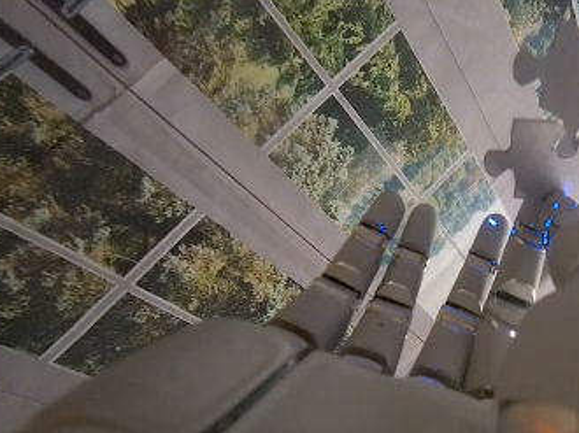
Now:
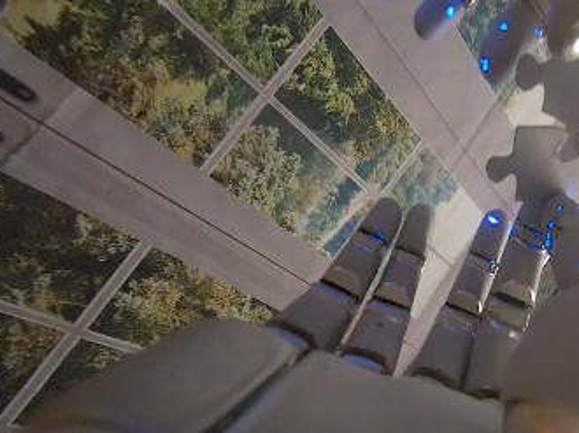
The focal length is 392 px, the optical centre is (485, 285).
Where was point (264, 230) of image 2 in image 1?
[309, 214]
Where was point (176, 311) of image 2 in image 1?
[216, 279]
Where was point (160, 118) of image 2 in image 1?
[232, 96]
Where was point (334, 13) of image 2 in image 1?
[406, 18]
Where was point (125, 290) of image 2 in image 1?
[174, 252]
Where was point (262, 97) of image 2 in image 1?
[327, 89]
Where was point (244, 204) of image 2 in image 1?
[295, 187]
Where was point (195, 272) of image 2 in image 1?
[240, 245]
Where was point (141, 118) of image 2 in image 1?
[215, 94]
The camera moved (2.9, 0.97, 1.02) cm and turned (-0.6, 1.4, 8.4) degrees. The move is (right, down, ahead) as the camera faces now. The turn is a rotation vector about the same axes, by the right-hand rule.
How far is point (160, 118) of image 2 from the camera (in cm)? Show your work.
Match in image 1: (232, 96)
Lens distortion: small, but non-square pixels can throw off triangulation
Estimated depth ≈ 42.5 cm
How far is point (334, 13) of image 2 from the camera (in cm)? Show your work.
Match in image 1: (406, 18)
Lens distortion: small, but non-square pixels can throw off triangulation
Estimated depth ≈ 49.3 cm
